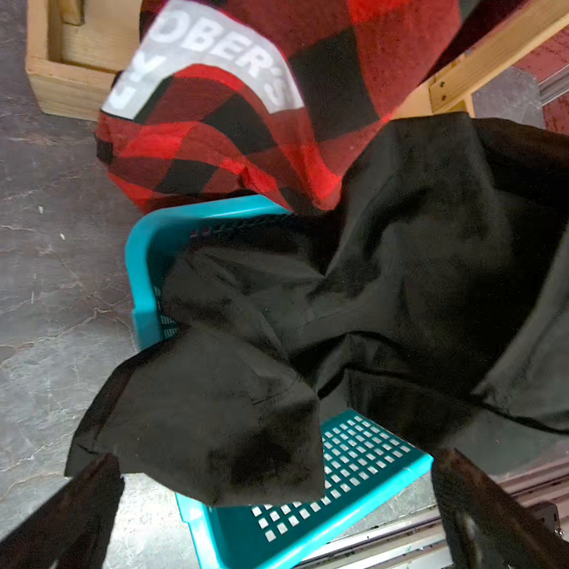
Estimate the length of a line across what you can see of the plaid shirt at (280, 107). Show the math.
Physical size ~ 13.3 cm
Endpoints: (103, 107), (396, 107)
Size in pixels = 396 - 103 = 293 px
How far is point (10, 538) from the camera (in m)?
0.064
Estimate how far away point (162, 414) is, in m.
0.180
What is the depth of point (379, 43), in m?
0.115
